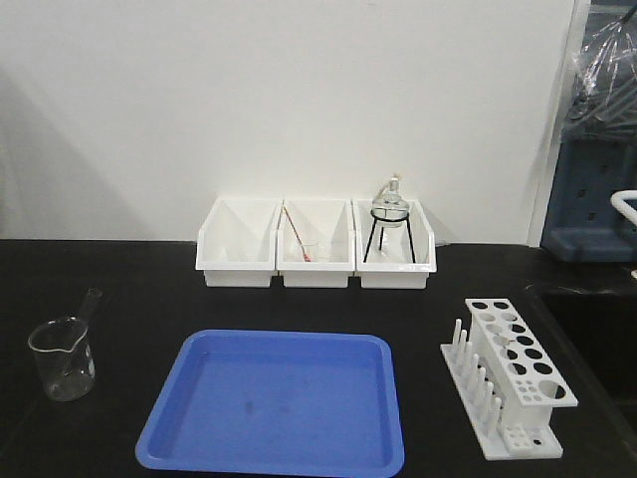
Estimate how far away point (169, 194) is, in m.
1.14
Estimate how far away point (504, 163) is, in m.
1.11
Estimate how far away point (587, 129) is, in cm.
96.8
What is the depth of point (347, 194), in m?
1.14
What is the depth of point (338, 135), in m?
1.08
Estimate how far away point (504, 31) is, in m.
1.00
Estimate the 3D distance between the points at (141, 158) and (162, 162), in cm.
4.9
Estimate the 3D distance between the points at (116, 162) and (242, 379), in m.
0.64
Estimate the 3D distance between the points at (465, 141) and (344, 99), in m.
0.28
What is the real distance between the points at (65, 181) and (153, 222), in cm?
21.9
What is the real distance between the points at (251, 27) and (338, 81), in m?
0.21
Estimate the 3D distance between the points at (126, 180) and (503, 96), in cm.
86.1
